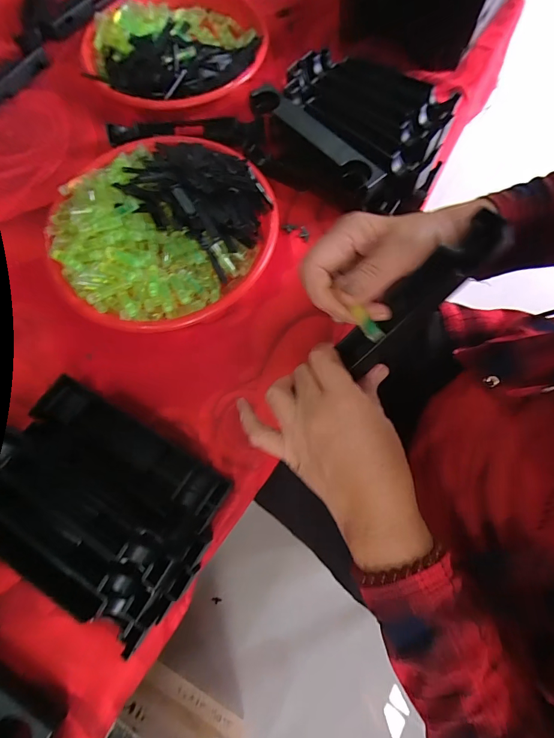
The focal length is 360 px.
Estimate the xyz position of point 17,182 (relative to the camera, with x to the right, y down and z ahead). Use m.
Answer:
(-0.339, -0.244, 0.476)

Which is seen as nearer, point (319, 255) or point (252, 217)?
point (319, 255)

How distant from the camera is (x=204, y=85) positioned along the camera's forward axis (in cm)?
47.8

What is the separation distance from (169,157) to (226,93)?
0.15 metres

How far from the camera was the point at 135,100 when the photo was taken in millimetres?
479

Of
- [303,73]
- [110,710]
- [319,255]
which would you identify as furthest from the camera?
[303,73]

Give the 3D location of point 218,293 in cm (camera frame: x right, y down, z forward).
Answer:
(-6.3, -8.2, 39.5)

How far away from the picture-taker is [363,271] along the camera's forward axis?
25.0 centimetres

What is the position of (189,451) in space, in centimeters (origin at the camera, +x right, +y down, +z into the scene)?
(-8.4, 8.0, 35.0)

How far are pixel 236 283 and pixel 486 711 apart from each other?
0.38m

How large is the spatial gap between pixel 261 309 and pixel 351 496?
8.52 inches

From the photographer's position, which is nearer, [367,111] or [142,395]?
[142,395]

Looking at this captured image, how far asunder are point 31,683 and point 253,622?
1.773 ft

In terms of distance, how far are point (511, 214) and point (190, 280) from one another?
298 mm

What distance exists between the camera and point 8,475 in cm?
29.8

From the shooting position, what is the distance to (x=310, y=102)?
1.380 ft

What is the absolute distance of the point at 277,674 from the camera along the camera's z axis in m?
0.71

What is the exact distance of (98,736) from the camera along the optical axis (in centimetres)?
30.2

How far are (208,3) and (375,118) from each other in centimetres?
35.5

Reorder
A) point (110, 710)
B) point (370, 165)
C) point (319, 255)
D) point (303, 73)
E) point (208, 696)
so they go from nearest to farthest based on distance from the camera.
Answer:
point (319, 255) → point (110, 710) → point (370, 165) → point (303, 73) → point (208, 696)

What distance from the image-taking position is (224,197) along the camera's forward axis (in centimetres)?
38.7

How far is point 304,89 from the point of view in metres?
0.45

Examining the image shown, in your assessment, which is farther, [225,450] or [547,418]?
[225,450]
